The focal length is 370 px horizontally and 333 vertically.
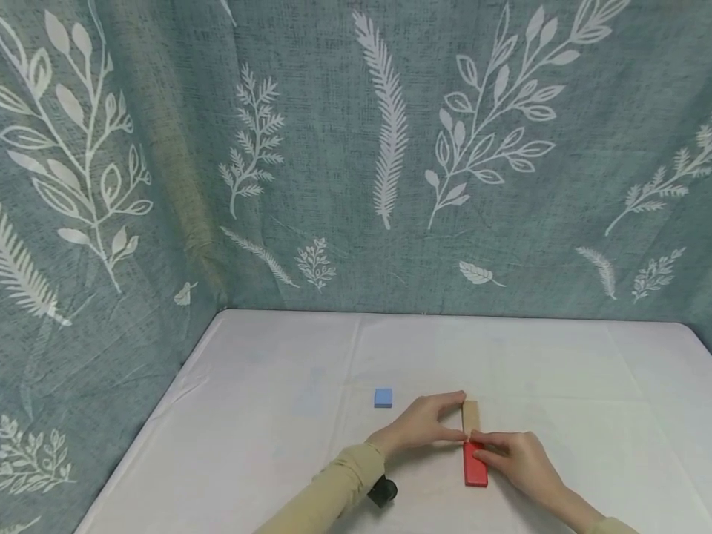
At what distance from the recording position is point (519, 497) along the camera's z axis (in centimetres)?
46.6

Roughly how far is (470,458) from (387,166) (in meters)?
0.48

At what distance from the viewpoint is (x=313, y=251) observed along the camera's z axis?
664mm

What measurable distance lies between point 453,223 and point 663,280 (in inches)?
16.59

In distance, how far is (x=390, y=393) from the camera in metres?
0.62

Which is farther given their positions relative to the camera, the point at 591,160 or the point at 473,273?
the point at 473,273

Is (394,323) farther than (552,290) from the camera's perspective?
Yes

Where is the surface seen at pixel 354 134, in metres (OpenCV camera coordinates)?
(0.000, -0.203, 0.509)

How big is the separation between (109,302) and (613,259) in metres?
0.77

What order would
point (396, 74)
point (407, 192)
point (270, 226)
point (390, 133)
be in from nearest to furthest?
point (396, 74), point (390, 133), point (407, 192), point (270, 226)

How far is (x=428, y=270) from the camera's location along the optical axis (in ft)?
2.18

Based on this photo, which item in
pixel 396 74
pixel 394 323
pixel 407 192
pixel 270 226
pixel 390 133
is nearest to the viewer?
pixel 396 74

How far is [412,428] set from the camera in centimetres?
48.8

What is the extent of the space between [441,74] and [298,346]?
562 millimetres

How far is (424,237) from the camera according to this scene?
61.4cm

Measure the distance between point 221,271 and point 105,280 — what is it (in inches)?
10.36

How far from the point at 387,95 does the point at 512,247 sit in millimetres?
338

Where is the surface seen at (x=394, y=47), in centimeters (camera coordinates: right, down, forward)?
(4.6, -28.8, 43.0)

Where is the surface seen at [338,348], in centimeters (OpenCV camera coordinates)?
(-3.2, 17.4, 71.9)

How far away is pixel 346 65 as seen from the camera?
456mm

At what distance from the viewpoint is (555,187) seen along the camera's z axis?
518 millimetres

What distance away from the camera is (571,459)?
511 millimetres

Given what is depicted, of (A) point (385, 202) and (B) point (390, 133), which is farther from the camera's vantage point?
(A) point (385, 202)
